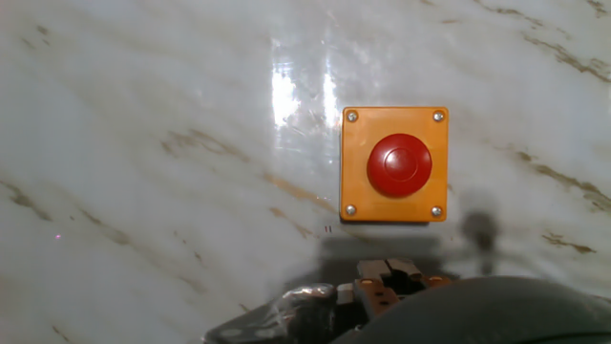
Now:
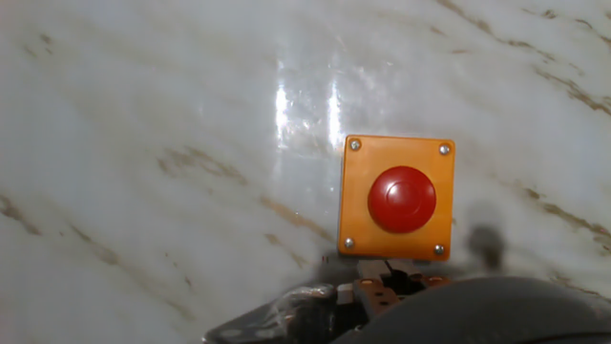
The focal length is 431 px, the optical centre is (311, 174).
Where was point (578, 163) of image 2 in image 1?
[567, 125]
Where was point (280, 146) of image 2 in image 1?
[278, 123]
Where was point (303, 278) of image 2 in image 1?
[307, 252]
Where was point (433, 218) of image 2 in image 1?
[430, 182]
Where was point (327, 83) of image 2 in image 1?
[322, 59]
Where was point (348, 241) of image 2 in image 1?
[350, 208]
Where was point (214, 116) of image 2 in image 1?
[213, 96]
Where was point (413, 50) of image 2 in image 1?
[404, 22]
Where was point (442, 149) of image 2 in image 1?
[436, 116]
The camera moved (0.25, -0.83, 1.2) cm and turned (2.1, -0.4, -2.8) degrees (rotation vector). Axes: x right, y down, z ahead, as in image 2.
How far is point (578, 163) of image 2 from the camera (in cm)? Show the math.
Match in image 1: (567, 125)
Lens distortion: small
With the camera's turn undone = (567, 125) rotated by (-2.1, 0.4, 2.8) degrees = (572, 153)
Disparity in y = 153 − 163 = -10 px
Pixels from centre = 153 − 174 = -21 px
Depth = (focal length × move down − pixels from centre × move ahead) ÷ disparity = (431 × (-0.83) − (-21) × 1.2) ÷ (-10) = (-357.73 − (-25.2)) ÷ (-10) = -332.53 ÷ (-10) = 33.3 cm
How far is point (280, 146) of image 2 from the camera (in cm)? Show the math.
Match in image 1: (278, 123)
Lens distortion: small
With the camera's turn undone = (278, 123) rotated by (-2.1, 0.4, 2.8) degrees = (283, 138)
Disparity in y = 138 − 146 = -8 px, too small to triangulate
Depth ≈ 35.4 cm
